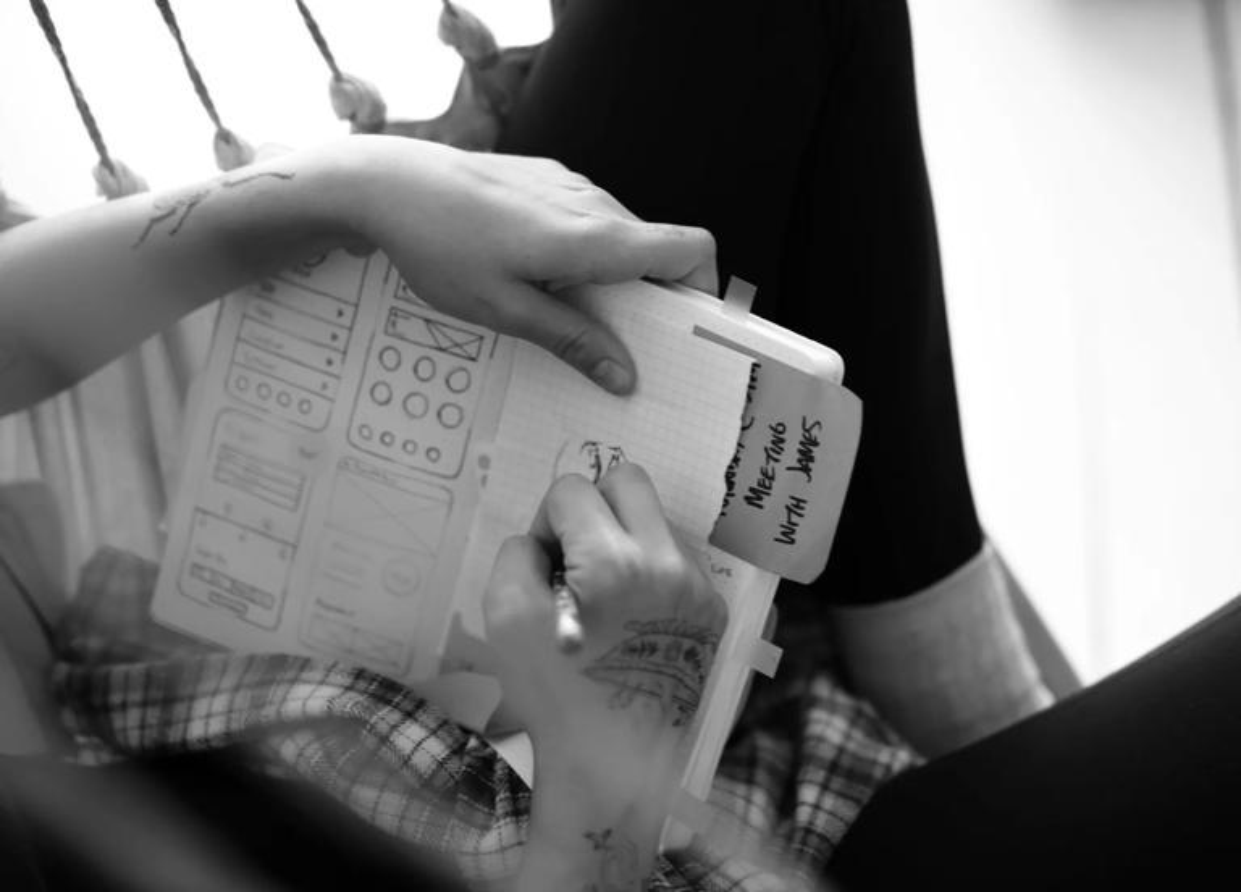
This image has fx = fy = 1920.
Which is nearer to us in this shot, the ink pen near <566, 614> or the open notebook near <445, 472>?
The ink pen

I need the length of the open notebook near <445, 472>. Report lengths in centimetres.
About 27.2 centimetres

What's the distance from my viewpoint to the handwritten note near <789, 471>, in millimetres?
About 728 millimetres

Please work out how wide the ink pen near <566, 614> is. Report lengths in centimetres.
About 0.9 centimetres

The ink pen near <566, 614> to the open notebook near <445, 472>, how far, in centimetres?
About 12.7 centimetres

